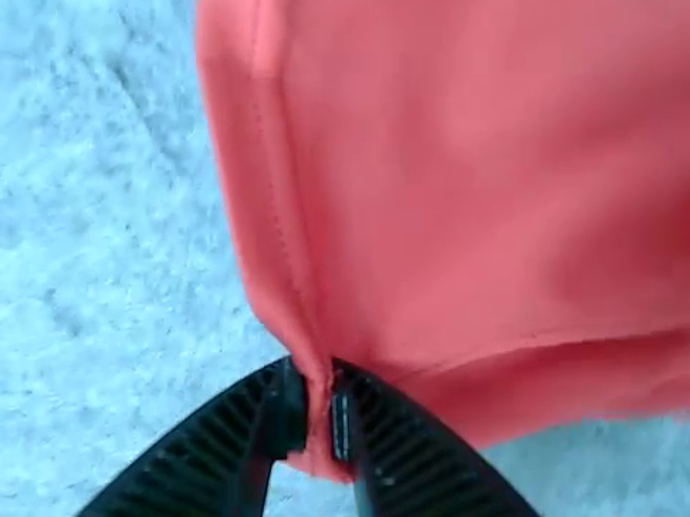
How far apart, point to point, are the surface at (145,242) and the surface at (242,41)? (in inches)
2.6in
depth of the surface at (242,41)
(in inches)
6.0in
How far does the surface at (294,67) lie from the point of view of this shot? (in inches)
6.1in
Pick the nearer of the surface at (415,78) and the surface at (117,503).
The surface at (117,503)
